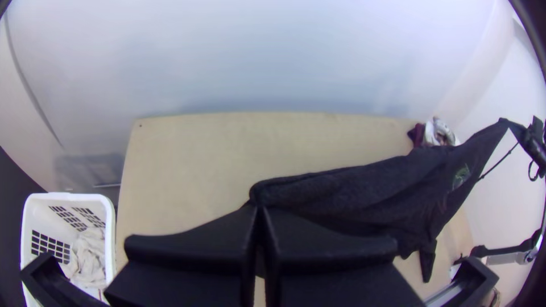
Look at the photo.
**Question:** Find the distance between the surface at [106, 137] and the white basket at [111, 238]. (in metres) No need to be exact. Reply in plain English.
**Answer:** Close to 0.38 meters.

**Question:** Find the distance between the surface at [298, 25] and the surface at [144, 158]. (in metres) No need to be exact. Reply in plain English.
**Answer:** Close to 0.48 meters.

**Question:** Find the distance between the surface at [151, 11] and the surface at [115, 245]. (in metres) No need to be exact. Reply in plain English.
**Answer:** Close to 0.49 meters.

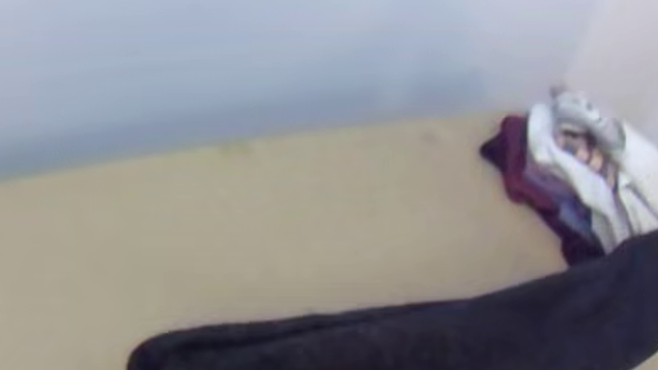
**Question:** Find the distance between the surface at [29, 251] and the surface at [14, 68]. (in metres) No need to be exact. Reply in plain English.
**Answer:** Close to 0.18 meters.

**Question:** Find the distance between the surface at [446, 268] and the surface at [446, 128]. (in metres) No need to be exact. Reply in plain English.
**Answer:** Close to 0.30 meters.

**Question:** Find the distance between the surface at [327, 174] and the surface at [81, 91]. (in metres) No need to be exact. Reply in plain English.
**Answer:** Close to 0.31 meters.

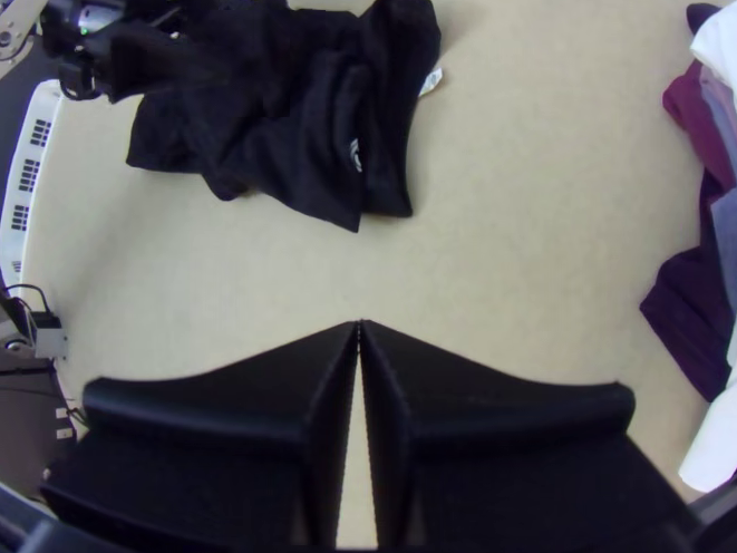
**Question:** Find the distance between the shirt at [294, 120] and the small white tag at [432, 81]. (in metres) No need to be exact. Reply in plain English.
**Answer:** Close to 0.10 meters.

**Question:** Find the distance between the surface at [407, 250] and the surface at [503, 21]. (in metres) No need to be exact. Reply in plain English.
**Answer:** Close to 0.19 meters.

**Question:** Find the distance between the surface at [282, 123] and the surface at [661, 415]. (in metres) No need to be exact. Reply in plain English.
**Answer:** Close to 0.33 meters.

